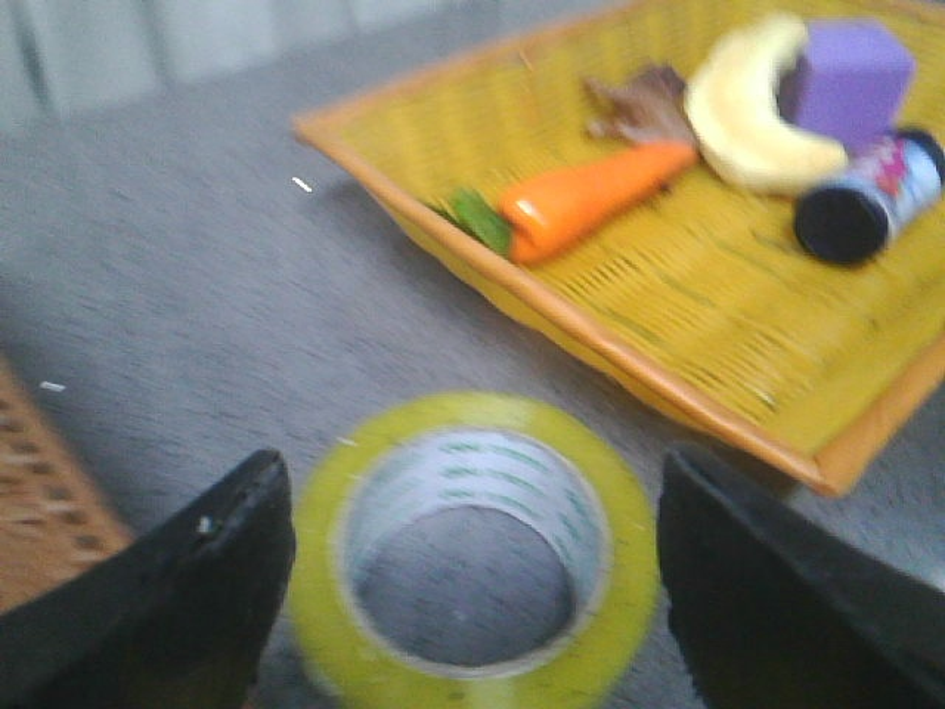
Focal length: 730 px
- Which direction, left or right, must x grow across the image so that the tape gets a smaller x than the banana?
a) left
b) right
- b
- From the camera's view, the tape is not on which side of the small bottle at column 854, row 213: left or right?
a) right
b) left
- a
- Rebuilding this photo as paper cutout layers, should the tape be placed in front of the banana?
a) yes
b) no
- a
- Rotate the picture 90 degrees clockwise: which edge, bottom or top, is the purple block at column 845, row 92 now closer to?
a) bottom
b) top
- a
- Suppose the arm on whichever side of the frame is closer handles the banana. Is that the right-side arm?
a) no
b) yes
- b
